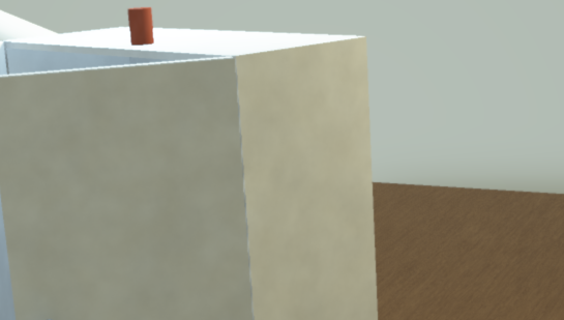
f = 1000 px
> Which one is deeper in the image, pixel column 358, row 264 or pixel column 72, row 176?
pixel column 358, row 264
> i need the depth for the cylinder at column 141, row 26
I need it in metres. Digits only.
1.100
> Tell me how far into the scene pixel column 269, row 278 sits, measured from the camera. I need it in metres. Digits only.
1.004
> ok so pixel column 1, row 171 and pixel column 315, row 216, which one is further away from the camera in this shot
pixel column 315, row 216
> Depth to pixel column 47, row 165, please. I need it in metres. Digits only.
0.907
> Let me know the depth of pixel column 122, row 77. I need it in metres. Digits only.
0.909
